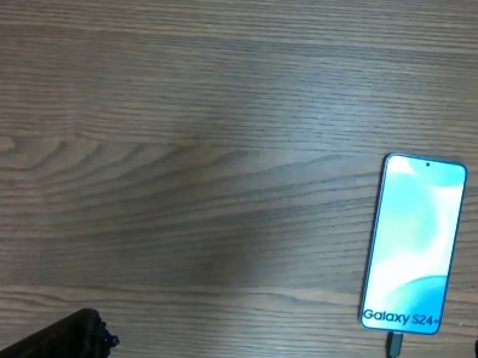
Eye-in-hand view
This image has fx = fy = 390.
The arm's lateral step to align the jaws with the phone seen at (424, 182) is 11.0cm to the right.
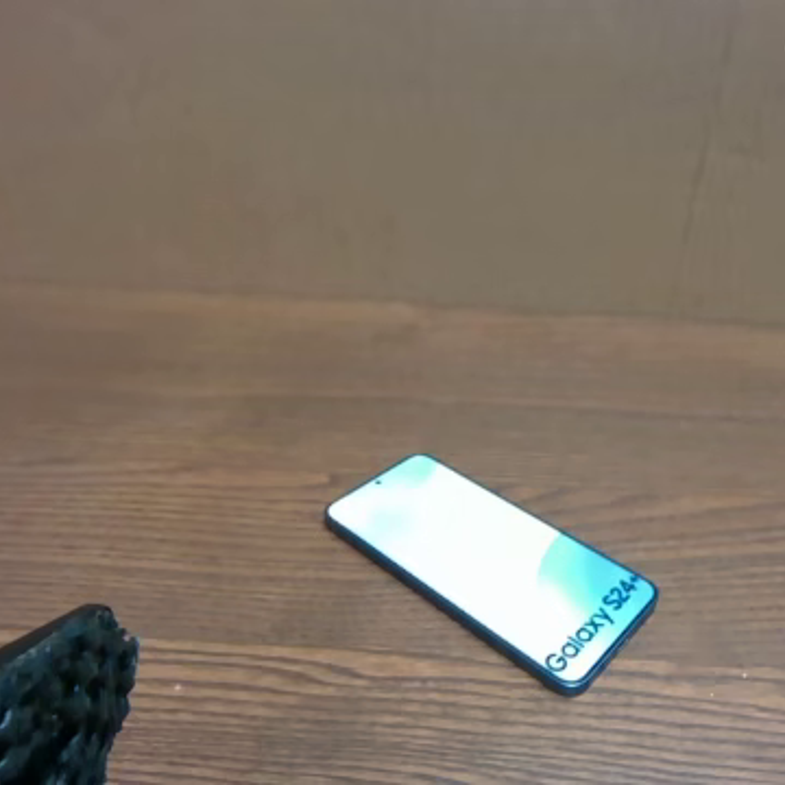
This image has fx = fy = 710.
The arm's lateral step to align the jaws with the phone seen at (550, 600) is 3.6cm to the right.
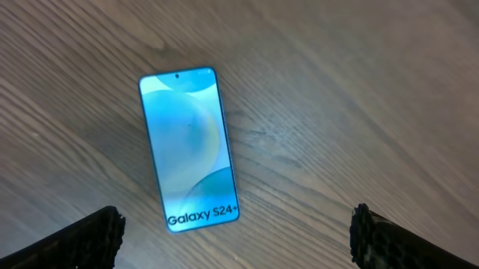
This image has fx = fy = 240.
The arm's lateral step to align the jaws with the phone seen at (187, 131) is 5.2cm to the left.
